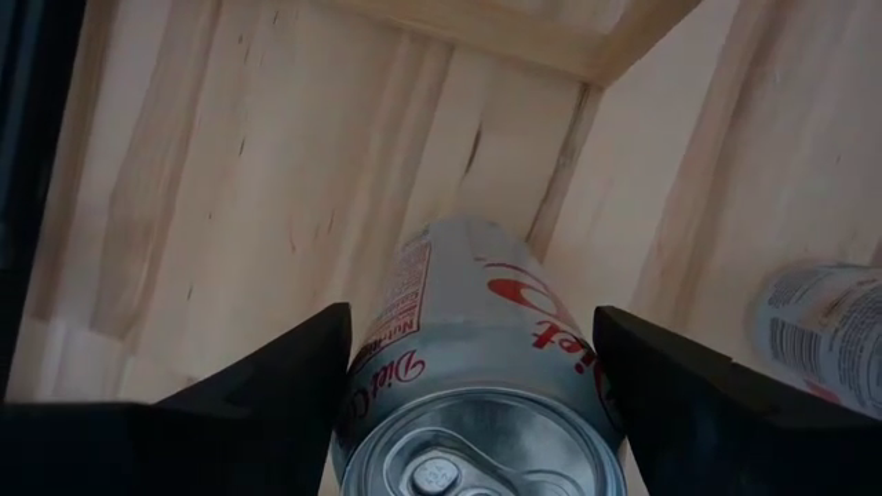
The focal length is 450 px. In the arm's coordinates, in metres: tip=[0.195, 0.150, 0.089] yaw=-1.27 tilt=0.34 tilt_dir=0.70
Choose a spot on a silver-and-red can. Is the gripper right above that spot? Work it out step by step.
Silver-and-red can: at (478, 415)
Where the gripper would land: (485, 330)
Gap right in the image ≈ 0.000 m
Gap up in the image ≈ -0.010 m
Image right, in the arm's axes = (cos(yaw), sin(yaw)) = (cos(-1.27), sin(-1.27)) = (0.296, -0.955)
Image up, in the arm's axes = (-sin(yaw), cos(yaw)) = (0.955, 0.296)
Move = gap right * image right + gap up * image up = 0.000 * (0.296, -0.955) + (-0.010) * (0.955, 0.296) = (-0.010, -0.003) m
Goal = tip + move = (0.195, 0.150) + (-0.010, -0.003) = (0.185, 0.147) m
Length of the move = sqrt((-0.010)^2 + (-0.003)^2) = 0.010 m
Lined up (within 0.02 m)? 0.010 < 0.02, so yes
